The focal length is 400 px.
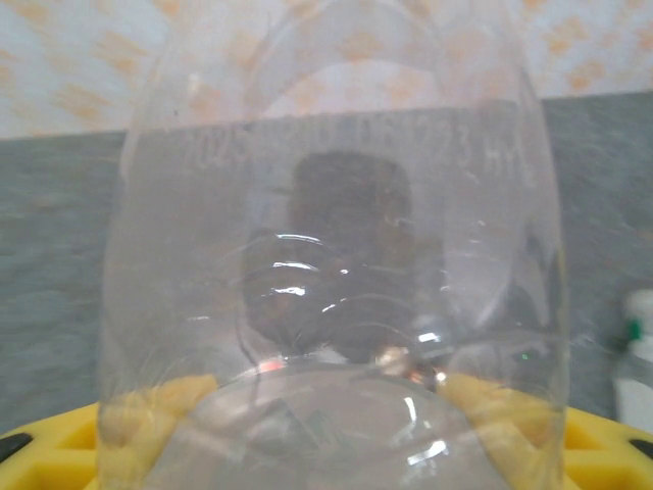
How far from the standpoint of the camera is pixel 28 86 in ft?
1.56

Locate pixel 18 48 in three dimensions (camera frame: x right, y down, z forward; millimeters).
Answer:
(-335, -219, 441)

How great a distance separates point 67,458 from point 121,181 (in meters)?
0.45

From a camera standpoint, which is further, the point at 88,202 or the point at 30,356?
the point at 88,202

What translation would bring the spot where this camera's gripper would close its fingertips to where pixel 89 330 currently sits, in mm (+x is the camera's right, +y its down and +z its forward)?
(-225, 46, 290)

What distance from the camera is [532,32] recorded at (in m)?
0.53

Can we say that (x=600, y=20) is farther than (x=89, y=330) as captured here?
Yes

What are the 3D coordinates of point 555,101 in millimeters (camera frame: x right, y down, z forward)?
(363, -224, 618)

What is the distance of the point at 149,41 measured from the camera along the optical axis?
0.46m

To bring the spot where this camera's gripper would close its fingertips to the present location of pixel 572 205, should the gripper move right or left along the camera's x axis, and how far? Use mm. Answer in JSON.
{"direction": "right", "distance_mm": 317}

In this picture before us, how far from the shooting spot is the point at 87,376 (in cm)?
36.1

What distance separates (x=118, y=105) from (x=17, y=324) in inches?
11.44

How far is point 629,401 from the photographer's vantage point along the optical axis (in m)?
0.37

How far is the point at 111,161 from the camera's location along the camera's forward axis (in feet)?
1.65

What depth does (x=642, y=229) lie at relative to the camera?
0.49 meters

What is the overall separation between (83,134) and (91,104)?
4.4cm

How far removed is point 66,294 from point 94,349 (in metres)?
0.07

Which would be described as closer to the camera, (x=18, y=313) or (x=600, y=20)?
(x=18, y=313)

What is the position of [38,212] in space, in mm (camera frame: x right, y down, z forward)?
(-324, -38, 454)

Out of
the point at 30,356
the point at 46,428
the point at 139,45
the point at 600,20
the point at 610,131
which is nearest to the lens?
the point at 46,428

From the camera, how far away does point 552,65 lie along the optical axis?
57.5cm

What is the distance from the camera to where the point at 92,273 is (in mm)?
418

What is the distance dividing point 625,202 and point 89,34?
676 millimetres

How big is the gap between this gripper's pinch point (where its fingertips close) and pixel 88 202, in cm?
47.0

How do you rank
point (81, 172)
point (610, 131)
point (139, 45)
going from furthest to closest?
point (610, 131)
point (81, 172)
point (139, 45)

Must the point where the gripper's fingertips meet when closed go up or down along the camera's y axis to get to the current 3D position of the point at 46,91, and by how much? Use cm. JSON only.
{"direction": "up", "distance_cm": 22.3}

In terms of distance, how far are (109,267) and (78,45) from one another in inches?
10.11
